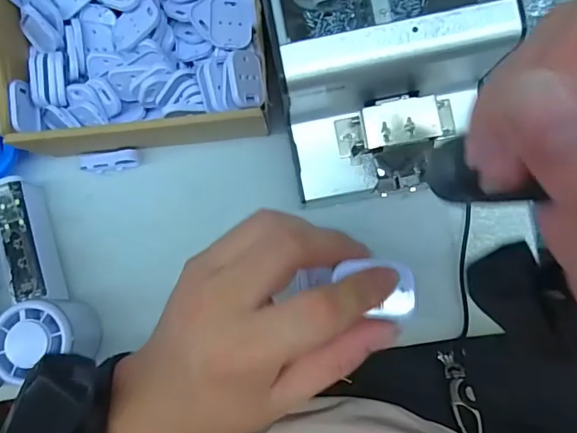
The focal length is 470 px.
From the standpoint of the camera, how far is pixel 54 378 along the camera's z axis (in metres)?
0.211

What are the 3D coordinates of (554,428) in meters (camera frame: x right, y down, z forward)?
(0.233, 0.187, 0.431)

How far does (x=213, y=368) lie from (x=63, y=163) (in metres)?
0.265

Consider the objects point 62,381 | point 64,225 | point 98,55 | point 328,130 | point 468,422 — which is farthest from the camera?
point 468,422

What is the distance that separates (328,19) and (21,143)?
23.6 cm

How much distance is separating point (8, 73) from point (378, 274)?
29.5cm

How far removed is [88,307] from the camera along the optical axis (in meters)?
0.372

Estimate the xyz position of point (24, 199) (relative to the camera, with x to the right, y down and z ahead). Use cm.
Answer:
(-20.3, -1.3, 34.8)

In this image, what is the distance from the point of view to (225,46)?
1.053 feet

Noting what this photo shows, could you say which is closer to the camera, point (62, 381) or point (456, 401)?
point (62, 381)

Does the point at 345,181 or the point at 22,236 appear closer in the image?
the point at 345,181

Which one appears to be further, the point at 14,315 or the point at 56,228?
the point at 56,228

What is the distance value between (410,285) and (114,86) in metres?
0.250

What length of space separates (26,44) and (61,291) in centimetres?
19.0

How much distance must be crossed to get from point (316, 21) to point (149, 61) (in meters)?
0.124

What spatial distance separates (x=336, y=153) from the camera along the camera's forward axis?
30.5cm

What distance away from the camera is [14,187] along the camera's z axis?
349 millimetres

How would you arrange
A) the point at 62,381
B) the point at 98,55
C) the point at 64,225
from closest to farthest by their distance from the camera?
the point at 62,381 < the point at 98,55 < the point at 64,225

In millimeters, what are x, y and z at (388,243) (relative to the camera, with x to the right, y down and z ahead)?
(78, 21, 374)

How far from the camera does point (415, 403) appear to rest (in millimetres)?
501

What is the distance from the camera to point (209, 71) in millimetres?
316

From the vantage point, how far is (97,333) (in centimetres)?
36.7

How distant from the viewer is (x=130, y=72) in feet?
1.087
